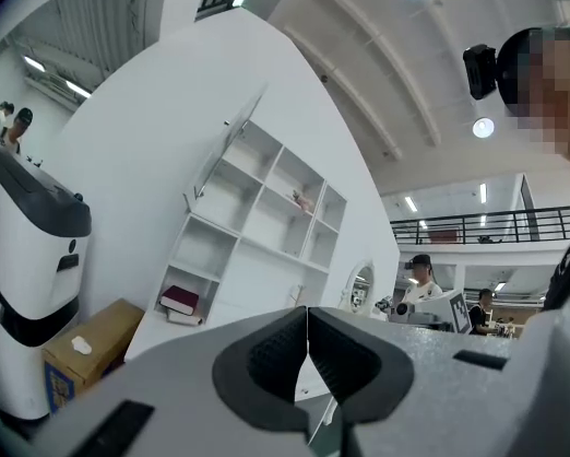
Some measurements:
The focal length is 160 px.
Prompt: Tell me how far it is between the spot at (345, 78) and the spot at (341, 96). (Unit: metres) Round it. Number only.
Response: 0.6

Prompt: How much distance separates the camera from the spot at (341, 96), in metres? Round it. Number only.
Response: 3.7

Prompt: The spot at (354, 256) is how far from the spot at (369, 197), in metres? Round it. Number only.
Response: 0.8

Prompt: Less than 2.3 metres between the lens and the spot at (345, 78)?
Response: no

